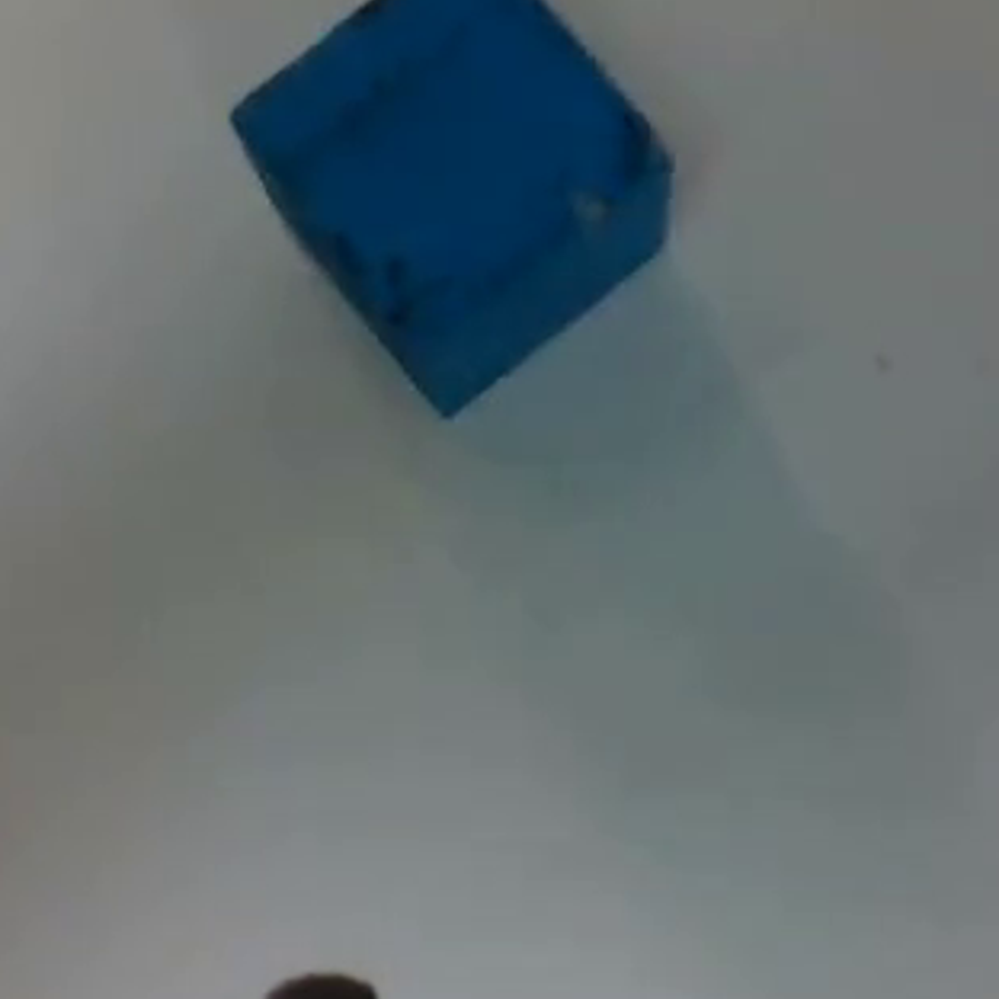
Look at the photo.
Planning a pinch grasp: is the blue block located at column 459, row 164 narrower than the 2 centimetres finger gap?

no

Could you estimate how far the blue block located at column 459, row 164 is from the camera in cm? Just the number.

29.0

